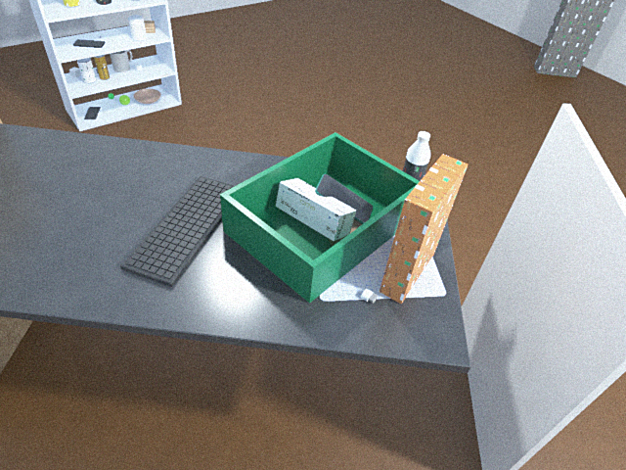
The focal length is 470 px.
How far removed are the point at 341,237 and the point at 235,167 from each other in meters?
0.42

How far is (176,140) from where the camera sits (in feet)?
8.40

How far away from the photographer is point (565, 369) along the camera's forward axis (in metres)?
1.06

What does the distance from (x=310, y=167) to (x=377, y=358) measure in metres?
0.56

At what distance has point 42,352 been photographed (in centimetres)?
163.0

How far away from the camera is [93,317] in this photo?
96.9 centimetres

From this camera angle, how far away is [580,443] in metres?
1.54

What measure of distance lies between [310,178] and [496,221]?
1.33 meters

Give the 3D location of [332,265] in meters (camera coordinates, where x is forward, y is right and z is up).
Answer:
(1.012, 0.041, -0.066)

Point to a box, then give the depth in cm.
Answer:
(422, 226), 88.6 cm

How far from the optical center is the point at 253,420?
1517mm

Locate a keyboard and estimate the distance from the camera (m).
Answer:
(179,234), 1.128 m

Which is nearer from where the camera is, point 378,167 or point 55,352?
point 378,167

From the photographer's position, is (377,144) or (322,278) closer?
(322,278)

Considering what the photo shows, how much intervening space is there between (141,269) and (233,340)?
0.27 m

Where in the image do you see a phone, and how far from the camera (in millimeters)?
(344, 197), 1181 millimeters

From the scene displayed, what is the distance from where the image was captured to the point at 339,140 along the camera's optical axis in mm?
1284

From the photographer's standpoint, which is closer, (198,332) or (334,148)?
(198,332)

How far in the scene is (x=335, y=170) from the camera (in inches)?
53.42

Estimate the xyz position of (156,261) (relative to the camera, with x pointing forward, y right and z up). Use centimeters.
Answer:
(106.4, -35.3, -6.1)
